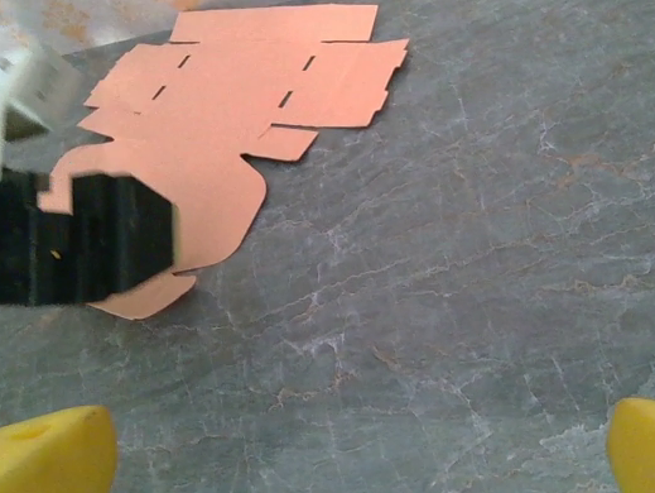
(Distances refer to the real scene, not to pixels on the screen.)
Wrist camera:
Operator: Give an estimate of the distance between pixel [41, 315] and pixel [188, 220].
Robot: Pixel [41, 315] and pixel [188, 220] are 12.0 centimetres apart.
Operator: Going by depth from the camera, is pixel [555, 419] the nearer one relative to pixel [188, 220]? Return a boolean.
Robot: True
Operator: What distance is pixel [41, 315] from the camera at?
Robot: Pixel [41, 315] sits 35.4 centimetres from the camera.
